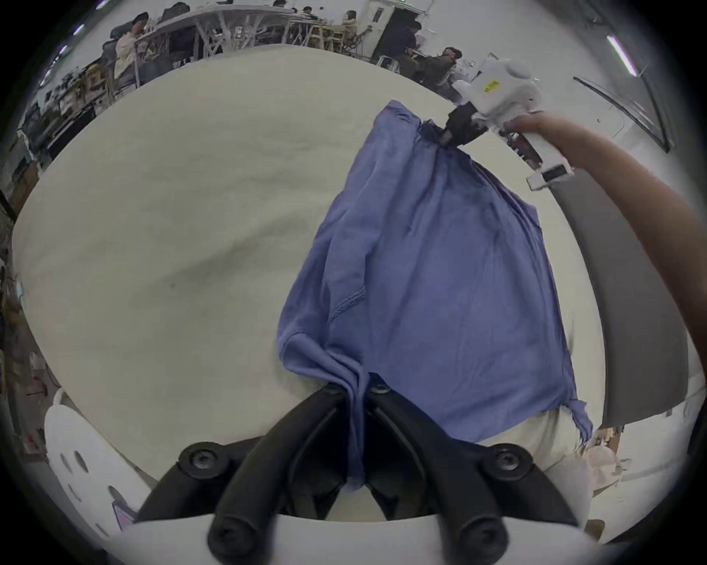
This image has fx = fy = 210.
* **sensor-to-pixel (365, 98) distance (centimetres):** 33.6
